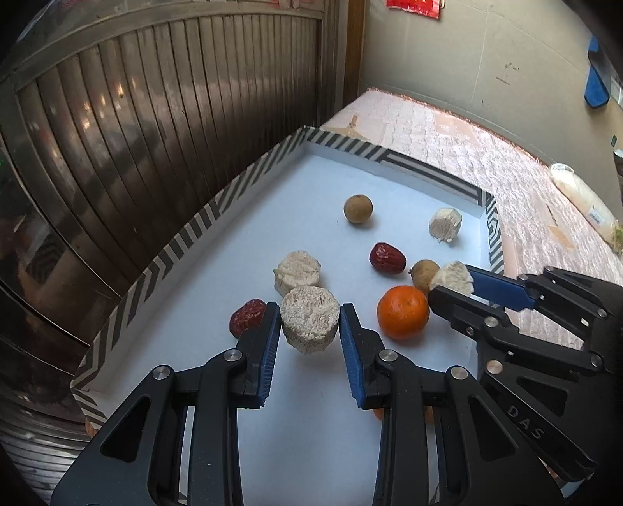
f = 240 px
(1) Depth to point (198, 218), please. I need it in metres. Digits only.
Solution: 0.161
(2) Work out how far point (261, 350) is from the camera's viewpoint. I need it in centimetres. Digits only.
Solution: 8.3
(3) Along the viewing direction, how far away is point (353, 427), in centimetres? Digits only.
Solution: 11.2
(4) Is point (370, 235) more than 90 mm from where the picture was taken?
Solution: yes
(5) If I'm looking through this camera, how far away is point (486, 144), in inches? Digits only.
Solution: 14.1
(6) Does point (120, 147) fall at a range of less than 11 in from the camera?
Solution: yes
